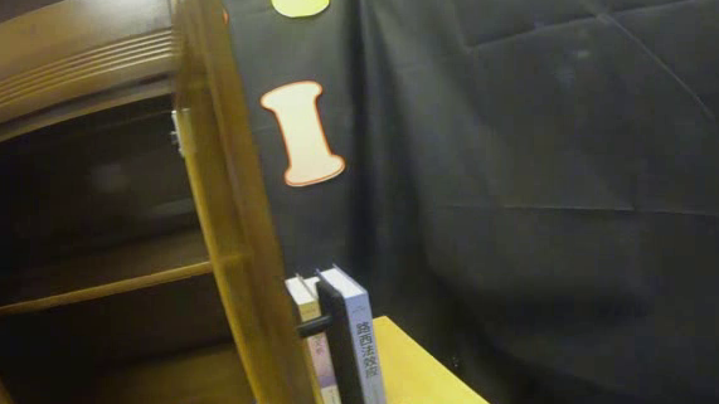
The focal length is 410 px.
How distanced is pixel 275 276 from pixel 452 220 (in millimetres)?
875

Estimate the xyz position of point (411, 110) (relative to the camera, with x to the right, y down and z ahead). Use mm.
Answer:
(146, -285, 1075)

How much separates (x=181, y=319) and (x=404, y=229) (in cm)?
70.5

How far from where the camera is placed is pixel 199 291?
0.728 meters

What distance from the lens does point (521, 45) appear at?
733 mm

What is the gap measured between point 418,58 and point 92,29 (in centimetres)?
85.7

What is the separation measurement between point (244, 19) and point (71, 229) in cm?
87.2

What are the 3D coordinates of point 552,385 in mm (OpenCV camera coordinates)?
(444, 437, 732)

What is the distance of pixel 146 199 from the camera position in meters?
0.673

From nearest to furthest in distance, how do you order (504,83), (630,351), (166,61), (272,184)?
1. (166,61)
2. (630,351)
3. (504,83)
4. (272,184)

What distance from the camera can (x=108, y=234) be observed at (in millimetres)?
642

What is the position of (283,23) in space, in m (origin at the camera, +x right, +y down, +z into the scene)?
(-0.212, -0.639, 1.133)

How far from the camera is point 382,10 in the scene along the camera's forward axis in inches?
44.31

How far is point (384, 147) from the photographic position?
1.191m

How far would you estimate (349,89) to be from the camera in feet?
3.947

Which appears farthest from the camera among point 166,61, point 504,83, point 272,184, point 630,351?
point 272,184

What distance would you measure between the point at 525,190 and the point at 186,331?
76.7cm

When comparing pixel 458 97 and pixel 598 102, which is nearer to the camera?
pixel 598 102

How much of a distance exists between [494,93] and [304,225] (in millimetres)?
664

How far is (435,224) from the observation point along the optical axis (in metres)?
1.044

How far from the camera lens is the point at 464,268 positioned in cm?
96.2

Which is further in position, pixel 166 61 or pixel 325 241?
pixel 325 241
